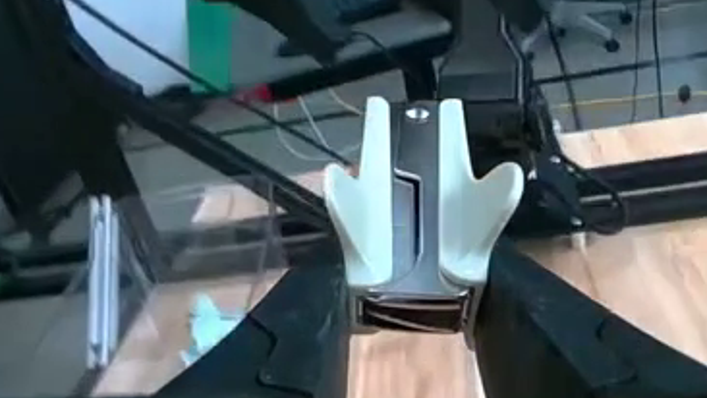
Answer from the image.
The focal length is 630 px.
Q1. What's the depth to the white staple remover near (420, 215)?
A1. 10.7 centimetres

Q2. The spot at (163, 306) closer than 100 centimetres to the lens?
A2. Yep

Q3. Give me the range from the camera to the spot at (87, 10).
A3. 52.8 centimetres

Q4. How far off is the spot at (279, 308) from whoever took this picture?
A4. 7.9 centimetres

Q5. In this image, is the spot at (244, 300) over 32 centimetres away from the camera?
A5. Yep

